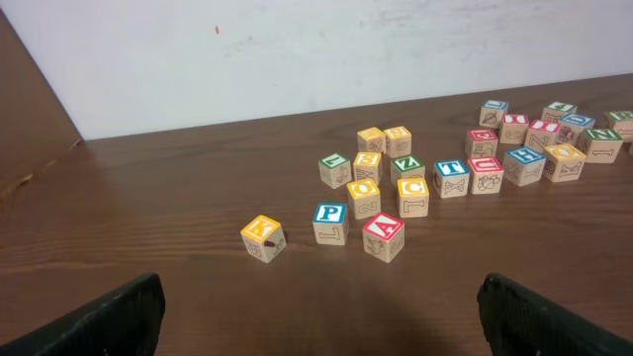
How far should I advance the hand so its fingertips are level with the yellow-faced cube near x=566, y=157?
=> Close to 24.7 centimeters.
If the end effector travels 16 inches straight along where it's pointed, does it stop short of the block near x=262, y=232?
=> Nope.
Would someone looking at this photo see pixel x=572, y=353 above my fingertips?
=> Nope.
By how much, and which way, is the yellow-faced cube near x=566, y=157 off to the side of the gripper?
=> Just about 26.6 centimeters to the right.
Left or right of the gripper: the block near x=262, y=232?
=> My answer: left.
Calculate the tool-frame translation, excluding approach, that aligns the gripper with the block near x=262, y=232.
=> You'd move 5.4 centimeters to the left and 11.3 centimeters down.
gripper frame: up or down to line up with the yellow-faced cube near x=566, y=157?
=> It's down in the gripper's frame.
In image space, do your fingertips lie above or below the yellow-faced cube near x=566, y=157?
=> The fingertips appear below the yellow-faced cube near x=566, y=157 in the image.
